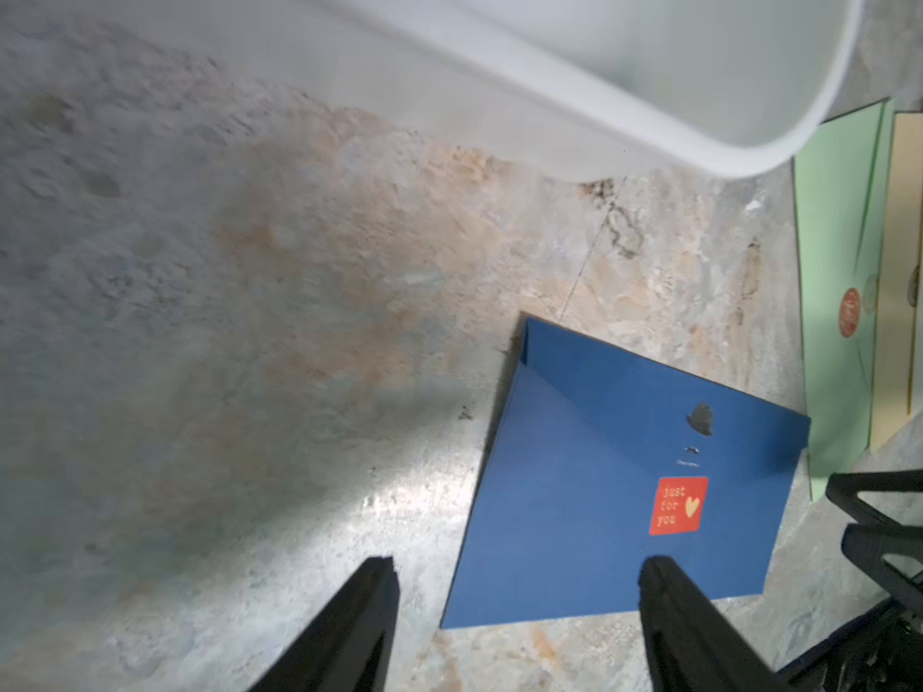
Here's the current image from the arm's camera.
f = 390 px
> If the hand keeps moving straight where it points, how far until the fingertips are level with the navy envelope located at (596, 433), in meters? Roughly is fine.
Approx. 0.07 meters.
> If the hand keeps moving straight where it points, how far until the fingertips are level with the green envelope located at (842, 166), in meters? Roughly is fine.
Approx. 0.18 meters.
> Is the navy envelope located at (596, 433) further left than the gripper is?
No.
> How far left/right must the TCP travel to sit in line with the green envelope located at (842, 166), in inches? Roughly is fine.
Approximately 7 inches right.
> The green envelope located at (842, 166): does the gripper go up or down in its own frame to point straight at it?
It's up.
